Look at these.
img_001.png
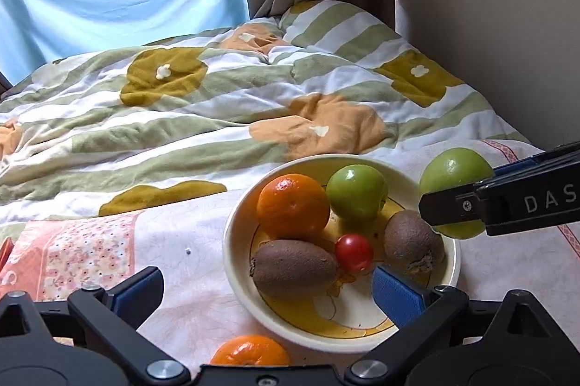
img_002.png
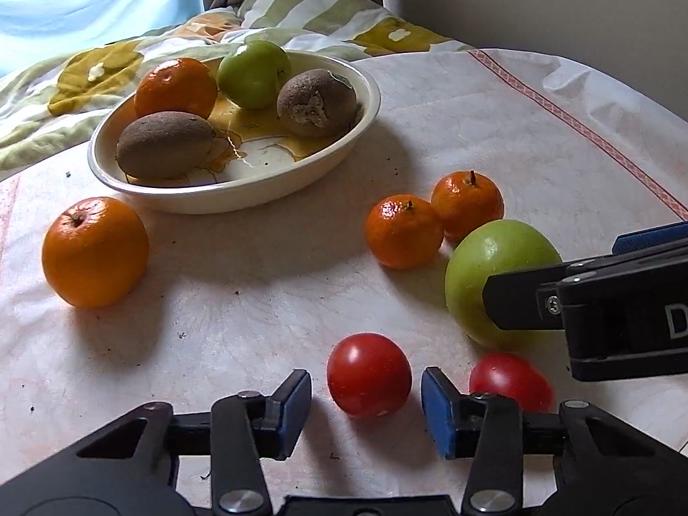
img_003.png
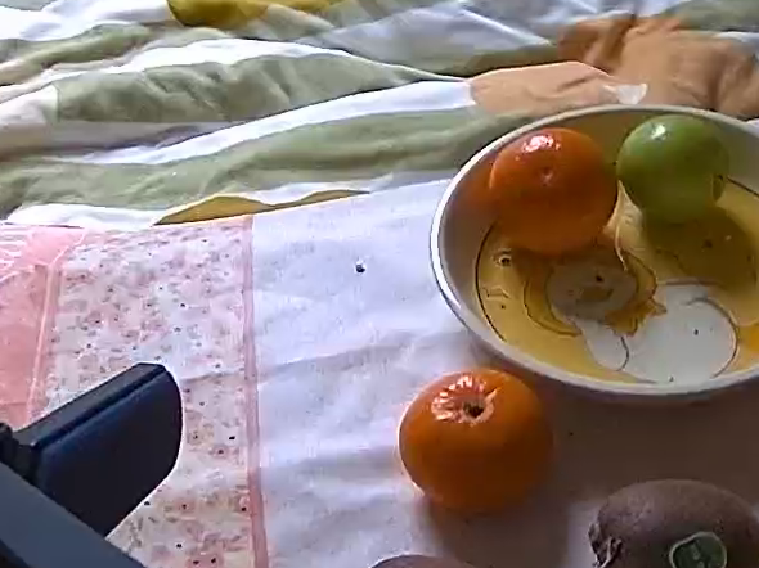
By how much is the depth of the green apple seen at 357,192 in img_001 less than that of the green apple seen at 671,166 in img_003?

6.7 inches.

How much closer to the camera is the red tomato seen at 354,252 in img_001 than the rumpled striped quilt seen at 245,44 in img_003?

28.8 inches.

